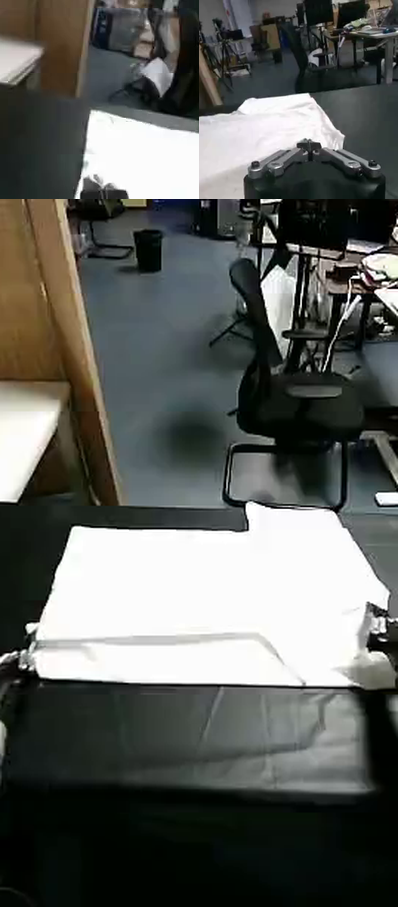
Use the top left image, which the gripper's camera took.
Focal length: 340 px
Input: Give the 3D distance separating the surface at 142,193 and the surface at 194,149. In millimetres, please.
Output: 148 millimetres.
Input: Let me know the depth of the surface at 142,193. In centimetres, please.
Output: 33.0 centimetres.
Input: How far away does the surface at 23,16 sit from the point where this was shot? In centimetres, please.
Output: 135.2 centimetres.
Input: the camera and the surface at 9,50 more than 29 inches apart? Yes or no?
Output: Yes.
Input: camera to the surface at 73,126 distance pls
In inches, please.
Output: 18.5 inches.
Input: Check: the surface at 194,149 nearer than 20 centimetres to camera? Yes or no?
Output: No.
